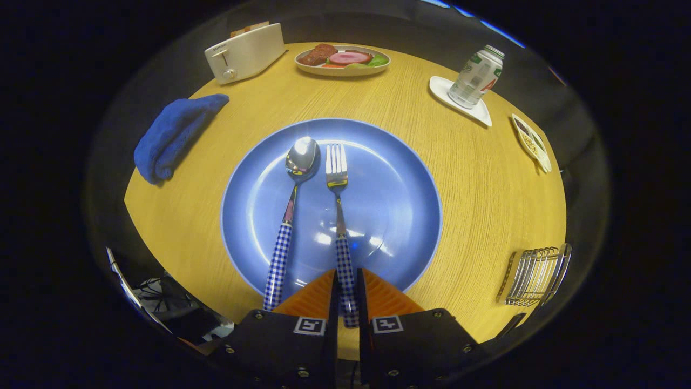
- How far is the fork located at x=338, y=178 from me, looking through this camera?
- 169 mm
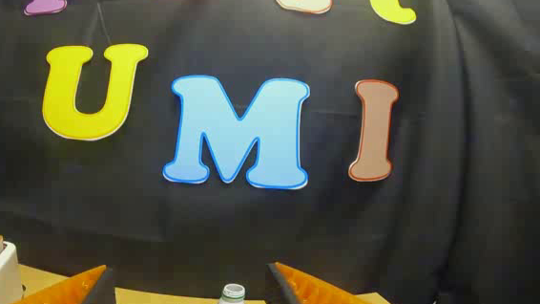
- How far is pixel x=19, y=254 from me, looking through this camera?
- 674 mm
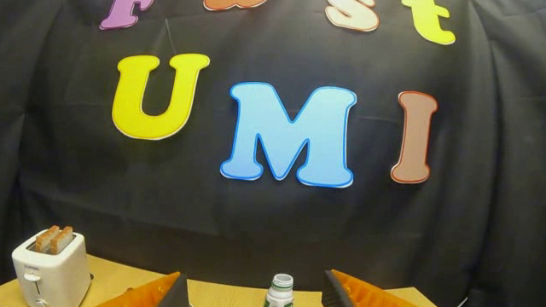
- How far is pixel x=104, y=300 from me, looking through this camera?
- 499 mm
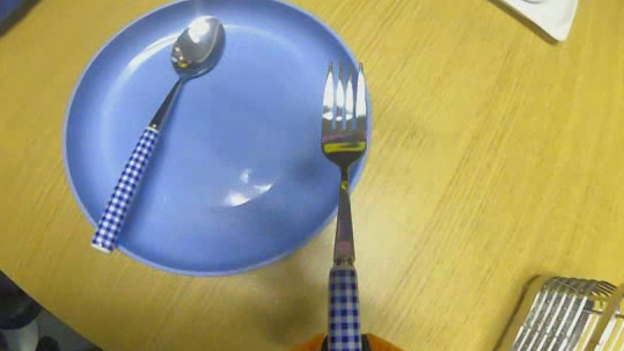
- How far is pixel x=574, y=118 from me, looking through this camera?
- 292 mm
